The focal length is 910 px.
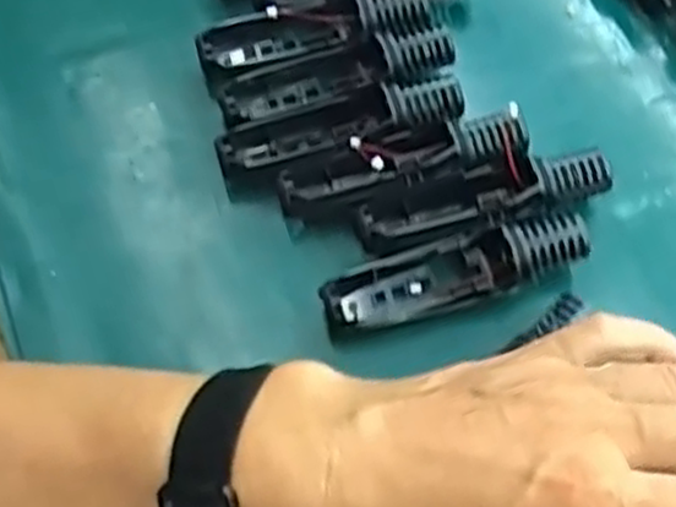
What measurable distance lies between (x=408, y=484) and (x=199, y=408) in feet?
0.259

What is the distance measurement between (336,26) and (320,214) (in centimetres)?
10.9

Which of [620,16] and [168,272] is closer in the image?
[168,272]

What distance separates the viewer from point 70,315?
428mm

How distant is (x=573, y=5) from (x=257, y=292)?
0.820 feet

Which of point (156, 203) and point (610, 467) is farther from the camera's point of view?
point (156, 203)

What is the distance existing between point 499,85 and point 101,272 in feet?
0.742

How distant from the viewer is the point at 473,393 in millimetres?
302

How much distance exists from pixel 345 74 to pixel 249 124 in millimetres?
57

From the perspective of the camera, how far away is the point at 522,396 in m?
0.299

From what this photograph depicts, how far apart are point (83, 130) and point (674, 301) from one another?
0.302 metres

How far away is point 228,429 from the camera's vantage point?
1.006 feet

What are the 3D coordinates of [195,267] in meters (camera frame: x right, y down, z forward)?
(-0.068, 0.007, 0.438)

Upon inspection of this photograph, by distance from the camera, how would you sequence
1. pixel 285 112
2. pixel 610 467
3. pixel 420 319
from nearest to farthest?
pixel 610 467 < pixel 420 319 < pixel 285 112

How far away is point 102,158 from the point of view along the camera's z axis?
1.475 ft

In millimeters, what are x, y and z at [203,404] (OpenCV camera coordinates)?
(-46, 52, 315)

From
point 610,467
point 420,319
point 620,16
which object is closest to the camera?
point 610,467

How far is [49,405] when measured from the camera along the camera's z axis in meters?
0.318

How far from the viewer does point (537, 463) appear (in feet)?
0.904

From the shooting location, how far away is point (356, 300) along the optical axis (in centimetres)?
42.1

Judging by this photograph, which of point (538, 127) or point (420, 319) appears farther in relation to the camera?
point (538, 127)

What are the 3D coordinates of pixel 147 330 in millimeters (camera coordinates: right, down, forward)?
(-89, 36, 430)

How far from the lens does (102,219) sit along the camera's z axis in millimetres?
435
